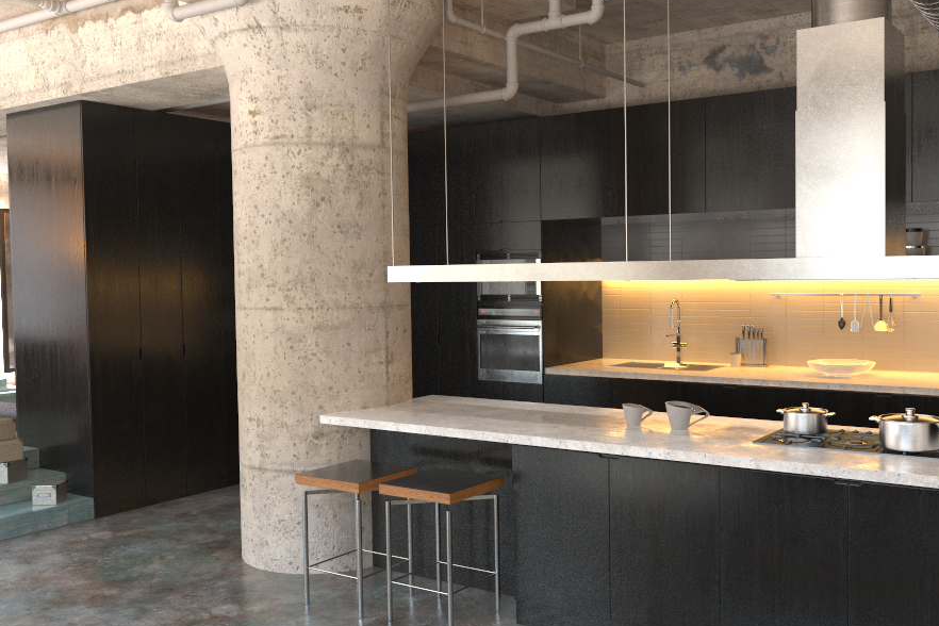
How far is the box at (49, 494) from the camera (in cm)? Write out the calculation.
Endpoints: (31, 493), (67, 493)
Real size ≈ 25.2 cm
Apparent size = 67 - 31 = 36 px
Focal length ≈ 940 px
Depth = focal length · real size / apparent size = 940 · 25.2 / 36 = 658.0 cm
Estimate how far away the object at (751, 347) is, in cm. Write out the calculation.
Endpoints: (751, 325), (751, 365)
Real size ≈ 33.1 cm
Apparent size = 365 - 325 = 40 px
Depth = focal length · real size / apparent size = 940 · 33.1 / 40 = 777.9 cm
